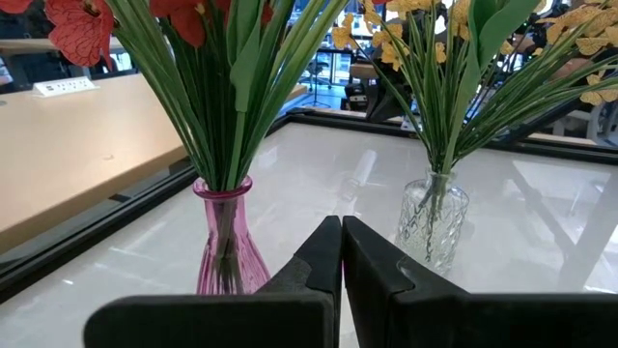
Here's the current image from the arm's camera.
Estimate how far the surface at (x=326, y=141) lies from the surface at (x=380, y=38) in the physical scene. (in millimetres)
452
Identify the one closer to the camera: the surface at (x=326, y=141) or the surface at (x=169, y=267).
surface at (x=169, y=267)
Depth reading at the surface at (x=324, y=245)? (in millimetres)
81
Work out how far the surface at (x=380, y=38) is from the camera's viewpoint. (in millimetres)
280
